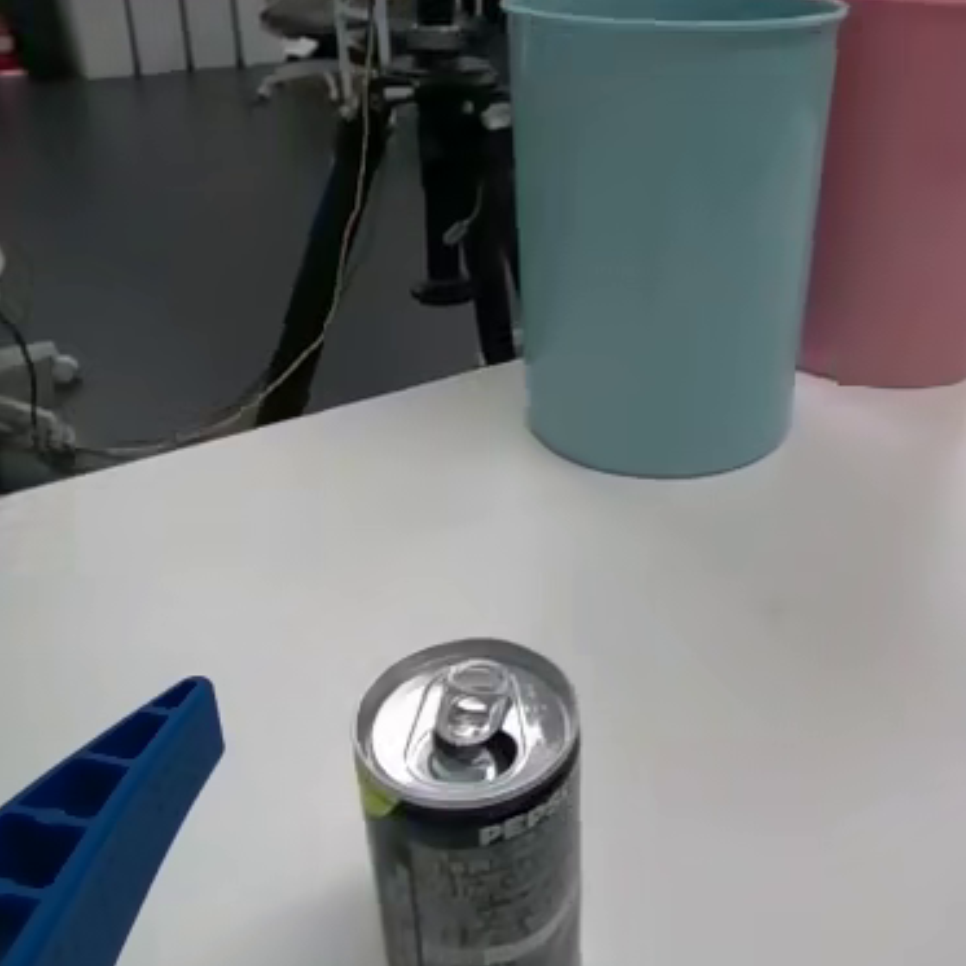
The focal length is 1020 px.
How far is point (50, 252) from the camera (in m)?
3.338
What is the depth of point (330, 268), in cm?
91.2
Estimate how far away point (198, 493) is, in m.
0.503
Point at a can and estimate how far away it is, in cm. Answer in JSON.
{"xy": [472, 858], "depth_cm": 22.3}
